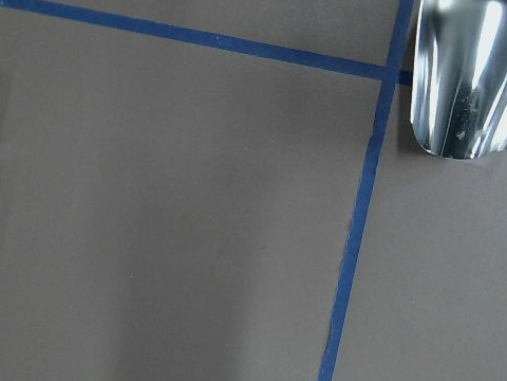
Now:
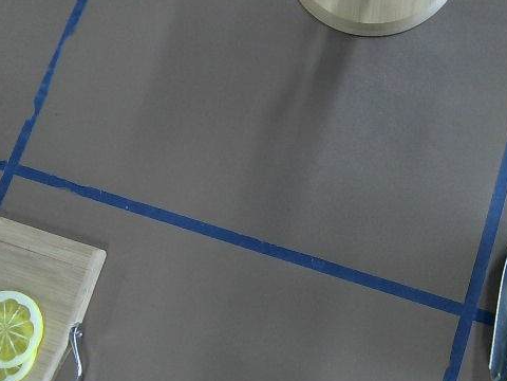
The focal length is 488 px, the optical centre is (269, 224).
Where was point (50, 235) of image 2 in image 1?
out of view
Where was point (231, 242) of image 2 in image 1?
[126, 29]
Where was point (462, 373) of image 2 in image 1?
[386, 140]
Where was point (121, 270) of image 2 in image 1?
[7, 74]
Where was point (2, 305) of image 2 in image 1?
out of view
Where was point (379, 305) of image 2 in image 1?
[295, 79]
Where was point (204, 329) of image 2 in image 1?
[108, 128]
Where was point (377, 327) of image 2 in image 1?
[294, 103]
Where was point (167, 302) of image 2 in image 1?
[63, 103]
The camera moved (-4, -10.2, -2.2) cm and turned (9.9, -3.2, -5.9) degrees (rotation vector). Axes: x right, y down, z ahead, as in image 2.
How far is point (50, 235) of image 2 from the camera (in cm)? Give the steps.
Same point in image 1: out of view, so can't triangulate
Estimated depth: about 40.0 cm
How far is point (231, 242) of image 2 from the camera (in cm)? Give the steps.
Same point in image 1: (126, 29)
Lens distortion: small
Corrected for the turn = (126, 29) rotated by (-9.9, 3.2, 5.9) degrees = (177, 112)
Disparity in y = 112 - 242 = -130 px
Pixels from centre = 112 - 224 = -112 px
Depth = (focal length * move down - pixels from centre * move ahead) / disparity = (488 * (-10.2) - (-112) * (-2.2)) / (-130) = (-4977.6 - 246.4) / (-130) = -5224 / (-130) = 40.2 cm
